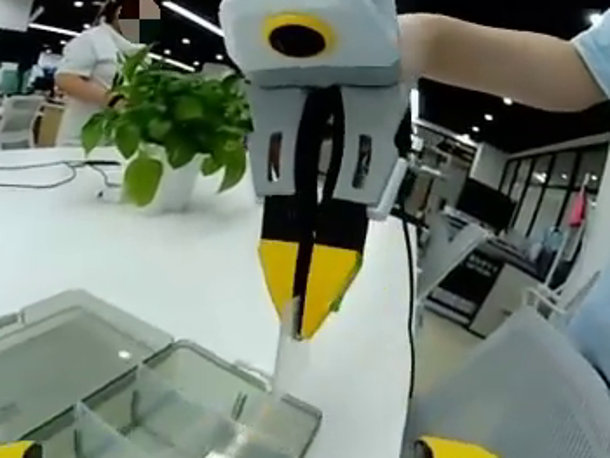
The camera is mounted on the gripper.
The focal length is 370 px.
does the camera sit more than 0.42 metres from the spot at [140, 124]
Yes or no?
Yes.
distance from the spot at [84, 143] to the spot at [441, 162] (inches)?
228.7 inches.
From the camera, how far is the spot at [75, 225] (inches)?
18.8 inches.
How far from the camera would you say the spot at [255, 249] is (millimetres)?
628 millimetres.
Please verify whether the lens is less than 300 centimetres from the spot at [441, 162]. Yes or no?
No.
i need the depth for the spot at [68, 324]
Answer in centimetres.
23.5 centimetres.
